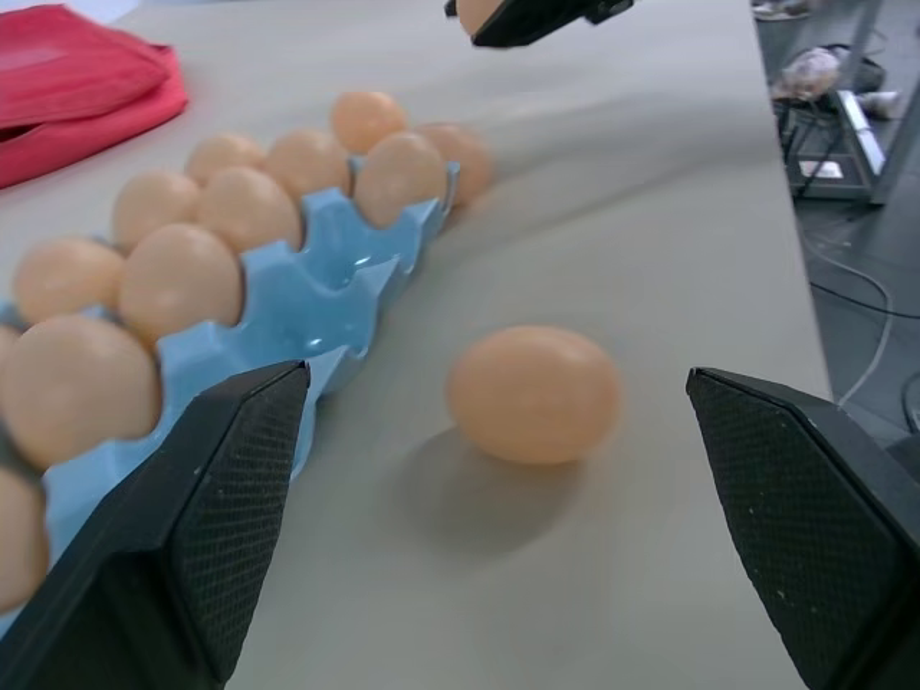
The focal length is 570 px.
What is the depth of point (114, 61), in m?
0.461
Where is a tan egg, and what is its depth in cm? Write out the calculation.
Location: (404, 173)
Edge pixels: (354, 198), (440, 156)
Apparent size = √((440 − 354)² + (198 − 156)²) = 96 px
Actual size ≈ 4.1 cm
Depth = focal length × actual size ÷ apparent size = 570 × 4.1 ÷ 96 = 24.3 cm
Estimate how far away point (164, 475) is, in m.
0.063
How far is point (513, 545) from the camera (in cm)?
15.4
